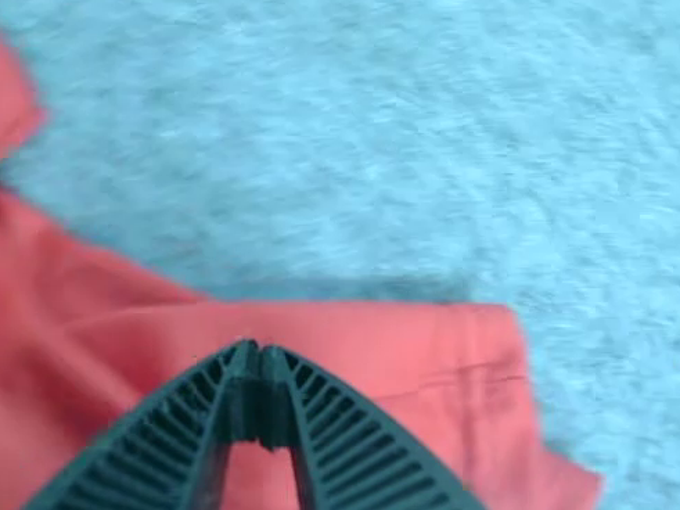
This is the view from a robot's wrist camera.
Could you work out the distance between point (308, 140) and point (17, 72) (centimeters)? 10.1
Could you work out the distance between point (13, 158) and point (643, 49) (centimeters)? 22.2
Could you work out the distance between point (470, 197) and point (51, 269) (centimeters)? 13.1
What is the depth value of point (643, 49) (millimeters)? 229
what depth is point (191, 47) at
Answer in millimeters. 219
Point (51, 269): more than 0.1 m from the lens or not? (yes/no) yes
